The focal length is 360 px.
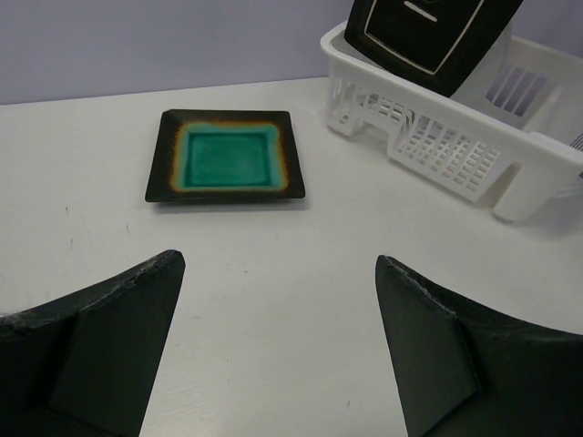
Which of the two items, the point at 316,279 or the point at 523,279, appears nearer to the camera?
the point at 316,279

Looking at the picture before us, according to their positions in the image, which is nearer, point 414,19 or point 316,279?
point 316,279

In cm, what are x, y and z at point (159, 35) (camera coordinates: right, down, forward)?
(-21.7, -30.7, 58.6)

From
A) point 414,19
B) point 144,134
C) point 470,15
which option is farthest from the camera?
point 144,134

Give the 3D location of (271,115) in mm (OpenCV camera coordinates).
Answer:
(-32, -177, 592)

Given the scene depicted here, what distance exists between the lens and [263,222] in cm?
47.5

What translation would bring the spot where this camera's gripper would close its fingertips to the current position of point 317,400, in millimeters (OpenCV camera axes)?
(31, 154, 191)

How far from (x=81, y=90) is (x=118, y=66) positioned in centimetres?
7.9

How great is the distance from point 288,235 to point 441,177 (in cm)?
25.5

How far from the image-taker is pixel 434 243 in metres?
0.481

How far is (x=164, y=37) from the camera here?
590 mm

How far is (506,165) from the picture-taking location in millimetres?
461

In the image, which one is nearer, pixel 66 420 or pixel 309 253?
pixel 66 420

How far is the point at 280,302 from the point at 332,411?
0.122 metres

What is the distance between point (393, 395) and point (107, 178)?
0.450 metres

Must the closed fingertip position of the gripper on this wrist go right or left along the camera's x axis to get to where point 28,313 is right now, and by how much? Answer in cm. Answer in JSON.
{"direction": "left", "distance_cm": 5.4}

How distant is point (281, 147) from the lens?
1.795 feet

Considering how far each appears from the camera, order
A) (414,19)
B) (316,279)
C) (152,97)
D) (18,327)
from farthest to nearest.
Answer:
(152,97) > (414,19) > (316,279) > (18,327)

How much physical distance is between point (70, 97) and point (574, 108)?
2.817ft

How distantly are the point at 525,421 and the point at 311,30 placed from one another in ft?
2.366

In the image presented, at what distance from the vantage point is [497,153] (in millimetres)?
460

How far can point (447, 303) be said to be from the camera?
9.2 centimetres

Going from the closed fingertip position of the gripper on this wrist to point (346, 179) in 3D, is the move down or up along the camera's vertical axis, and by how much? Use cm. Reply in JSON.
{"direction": "up", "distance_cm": 8.1}

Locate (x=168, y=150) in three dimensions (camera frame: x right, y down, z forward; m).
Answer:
(-0.176, -0.103, 0.514)

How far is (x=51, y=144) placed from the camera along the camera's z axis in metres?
0.529

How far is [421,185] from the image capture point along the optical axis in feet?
1.822

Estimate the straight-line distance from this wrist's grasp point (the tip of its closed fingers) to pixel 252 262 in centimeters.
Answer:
28.8
